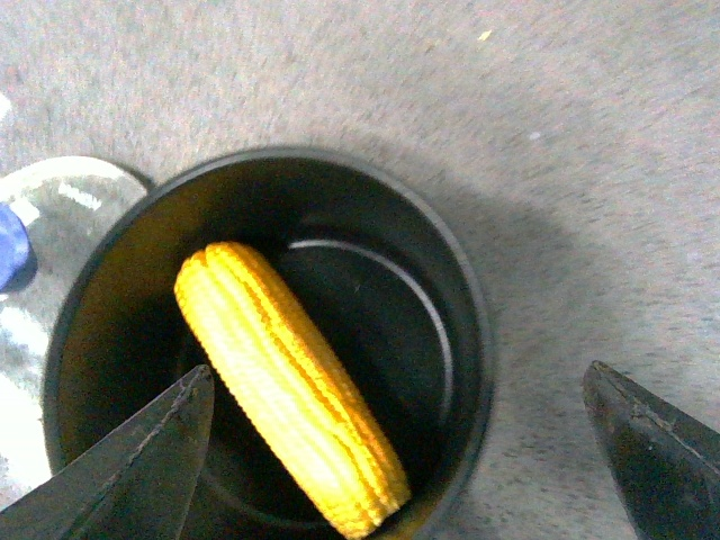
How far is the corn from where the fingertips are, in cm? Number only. 10.3
